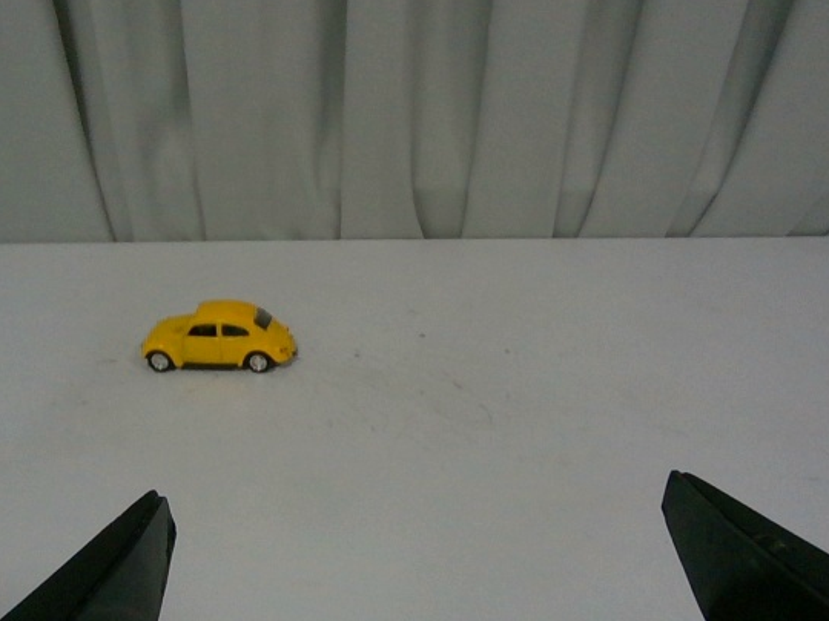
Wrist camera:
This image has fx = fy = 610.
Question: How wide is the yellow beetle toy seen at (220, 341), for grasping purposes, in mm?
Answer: approx. 50 mm

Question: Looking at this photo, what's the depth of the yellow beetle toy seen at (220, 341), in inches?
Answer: approx. 17.9 in

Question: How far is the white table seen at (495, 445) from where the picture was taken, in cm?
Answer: approx. 44.5 cm

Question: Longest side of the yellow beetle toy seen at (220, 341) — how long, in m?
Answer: approx. 0.110 m

